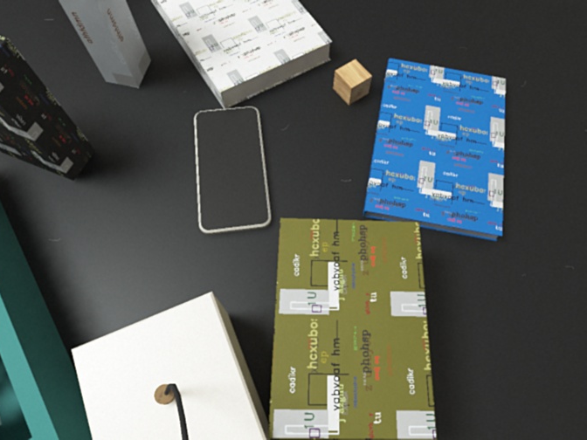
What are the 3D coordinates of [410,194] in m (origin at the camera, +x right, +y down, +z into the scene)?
(0.121, -0.027, 0.454)

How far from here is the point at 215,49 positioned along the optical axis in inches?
20.19

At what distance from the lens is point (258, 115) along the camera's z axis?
1.650 ft

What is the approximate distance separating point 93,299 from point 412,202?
1.058ft

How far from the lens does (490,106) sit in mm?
497

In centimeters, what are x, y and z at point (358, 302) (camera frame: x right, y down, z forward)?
(5.2, 6.6, 35.3)

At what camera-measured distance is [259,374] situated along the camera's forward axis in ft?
1.32

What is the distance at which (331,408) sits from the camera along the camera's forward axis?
322 mm

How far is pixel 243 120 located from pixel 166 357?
274mm

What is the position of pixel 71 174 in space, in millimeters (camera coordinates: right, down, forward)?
(-226, -47, 473)

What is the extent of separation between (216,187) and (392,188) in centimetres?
18.2

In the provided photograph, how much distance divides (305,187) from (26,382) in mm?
289

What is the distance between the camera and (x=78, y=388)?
1.286 ft

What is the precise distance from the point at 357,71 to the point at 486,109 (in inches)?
6.02

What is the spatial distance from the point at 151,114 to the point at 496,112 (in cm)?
39.0

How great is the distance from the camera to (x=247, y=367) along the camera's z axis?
15.69 inches

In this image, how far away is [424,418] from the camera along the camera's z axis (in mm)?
318

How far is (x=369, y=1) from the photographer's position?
0.58 m
